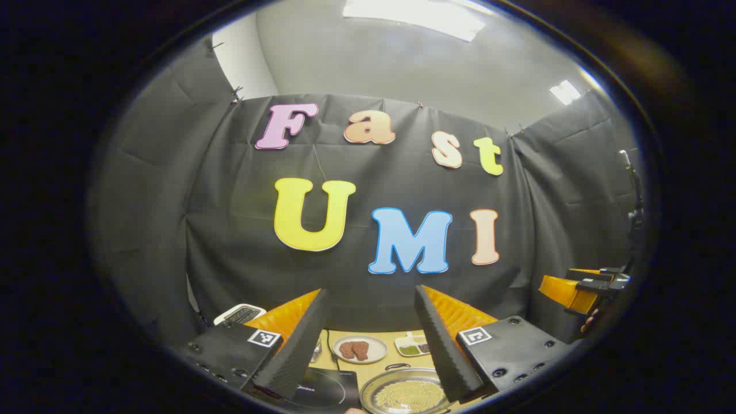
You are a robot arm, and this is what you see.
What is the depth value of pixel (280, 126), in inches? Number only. 34.1
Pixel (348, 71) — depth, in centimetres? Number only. 170.0
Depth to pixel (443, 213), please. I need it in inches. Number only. 32.9
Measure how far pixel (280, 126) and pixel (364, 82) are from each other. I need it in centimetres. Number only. 166.8
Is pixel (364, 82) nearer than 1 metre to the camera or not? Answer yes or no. no
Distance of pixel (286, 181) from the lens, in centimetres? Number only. 77.8
